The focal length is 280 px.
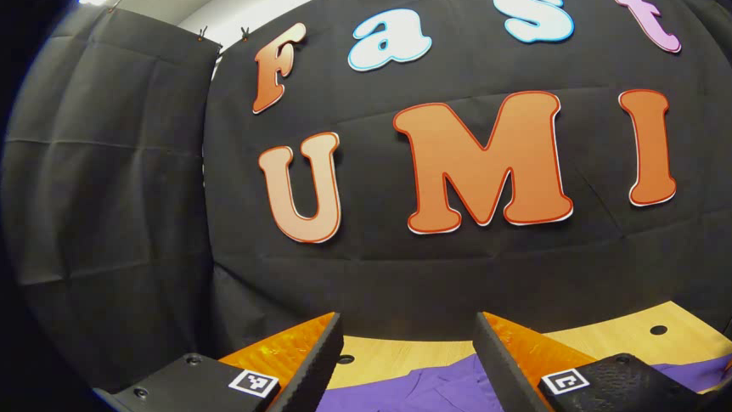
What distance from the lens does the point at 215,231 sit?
1.004m

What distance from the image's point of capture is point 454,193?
61.0 centimetres

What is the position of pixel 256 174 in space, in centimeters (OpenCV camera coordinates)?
(-39.1, -12.1, 90.7)

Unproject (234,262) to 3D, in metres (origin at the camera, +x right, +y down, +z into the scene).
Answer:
(-0.532, 0.254, 0.983)

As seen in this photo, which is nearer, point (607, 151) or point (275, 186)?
point (607, 151)

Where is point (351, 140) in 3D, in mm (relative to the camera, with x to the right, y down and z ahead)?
(-41, -199, 713)

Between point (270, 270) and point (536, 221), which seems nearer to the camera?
point (536, 221)

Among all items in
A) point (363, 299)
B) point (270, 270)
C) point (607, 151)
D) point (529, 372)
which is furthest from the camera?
point (270, 270)

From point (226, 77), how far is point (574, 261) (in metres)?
1.481

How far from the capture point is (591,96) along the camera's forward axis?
41.7 cm

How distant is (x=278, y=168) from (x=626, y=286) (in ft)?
3.711

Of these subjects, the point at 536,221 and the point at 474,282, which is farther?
the point at 474,282

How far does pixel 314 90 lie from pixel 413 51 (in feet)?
1.077

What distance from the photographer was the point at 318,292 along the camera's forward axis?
2.779 ft

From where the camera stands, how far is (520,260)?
22.45 inches

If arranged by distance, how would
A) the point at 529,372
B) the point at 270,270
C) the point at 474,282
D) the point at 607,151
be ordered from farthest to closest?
1. the point at 270,270
2. the point at 474,282
3. the point at 607,151
4. the point at 529,372

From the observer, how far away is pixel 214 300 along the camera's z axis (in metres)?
0.951

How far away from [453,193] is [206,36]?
1687 mm

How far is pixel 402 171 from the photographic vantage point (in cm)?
65.7

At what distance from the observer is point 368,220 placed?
28.38 inches

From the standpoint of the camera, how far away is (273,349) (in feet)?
0.344

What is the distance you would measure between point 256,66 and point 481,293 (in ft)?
3.893

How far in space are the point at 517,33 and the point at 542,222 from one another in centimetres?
54.3
